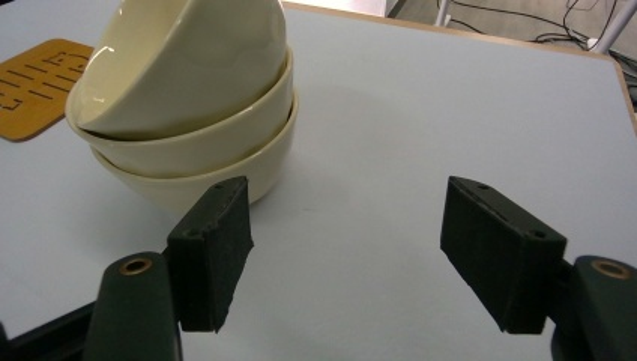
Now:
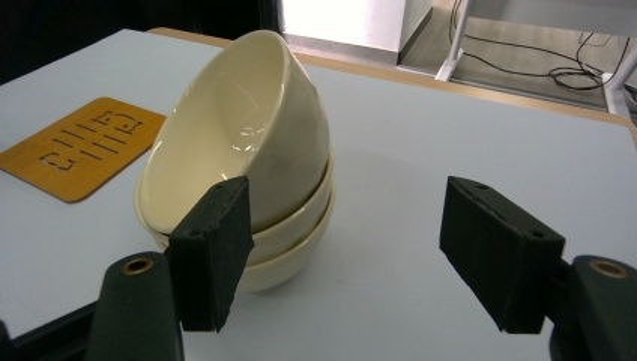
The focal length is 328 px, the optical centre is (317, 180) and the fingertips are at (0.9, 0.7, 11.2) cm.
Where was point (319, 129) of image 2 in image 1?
[273, 18]
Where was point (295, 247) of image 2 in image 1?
[250, 156]
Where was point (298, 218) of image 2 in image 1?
[247, 116]
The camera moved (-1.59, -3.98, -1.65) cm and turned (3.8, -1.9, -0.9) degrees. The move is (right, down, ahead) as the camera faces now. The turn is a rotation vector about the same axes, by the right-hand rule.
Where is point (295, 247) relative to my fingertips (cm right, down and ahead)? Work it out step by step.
Match in image 1: (250, 156)
Lens distortion: small
Corrected for the turn = (250, 156) rotated by (-3.8, 1.9, 0.9) degrees = (262, 177)
Parallax in y = 177 - 247 = -70 px
Pixels from centre = 177 - 180 = -3 px
Depth = (focal length * move down - pixels from centre * move ahead) / parallax = (328 * (-3.98) - (-3) * (-1.65)) / (-70) = (-1305.44 - 4.95) / (-70) = -1310.39 / (-70) = 18.7 cm
Right of the camera = (x - centre x) * depth / focal length = (295 - 317) * 18.7 / 328 = -1.3 cm
Down from the camera = (y - centre y) * depth / focal length = (247 - 180) * 18.7 / 328 = 3.8 cm
From the fingertips = (right, down, depth) - fingertips = (-1.3, 3.8, 18.7) - (0.9, 0.7, 11.2) = (-2.2, 3.1, 7.5) cm
Between the fingers? no
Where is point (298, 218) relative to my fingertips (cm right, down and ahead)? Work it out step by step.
Match in image 1: (247, 116)
Lens distortion: small
Corrected for the turn = (247, 116) rotated by (-3.8, 1.9, 0.9) degrees = (260, 138)
Parallax in y = 138 - 218 = -80 px
Pixels from centre = 138 - 180 = -42 px
Depth = (focal length * move down - pixels from centre * move ahead) / parallax = (328 * (-3.98) - (-42) * (-1.65)) / (-80) = (-1305.44 - 69.3) / (-80) = -1374.74 / (-80) = 17.2 cm
Right of the camera = (x - centre x) * depth / focal length = (298 - 317) * 17.2 / 328 = -1.0 cm
Down from the camera = (y - centre y) * depth / focal length = (218 - 180) * 17.2 / 328 = 2.0 cm
From the fingertips = (right, down, depth) - fingertips = (-1.0, 2.0, 17.2) - (0.9, 0.7, 11.2) = (-1.9, 1.3, 6.0) cm
Between the fingers? no
